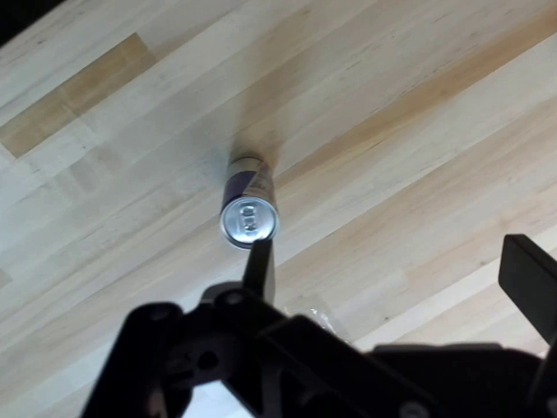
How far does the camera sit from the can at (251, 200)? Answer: 37cm
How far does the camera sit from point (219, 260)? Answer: 54cm
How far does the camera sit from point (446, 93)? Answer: 47cm
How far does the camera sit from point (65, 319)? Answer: 56cm
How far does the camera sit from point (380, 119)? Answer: 48cm
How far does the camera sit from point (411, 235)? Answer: 54cm
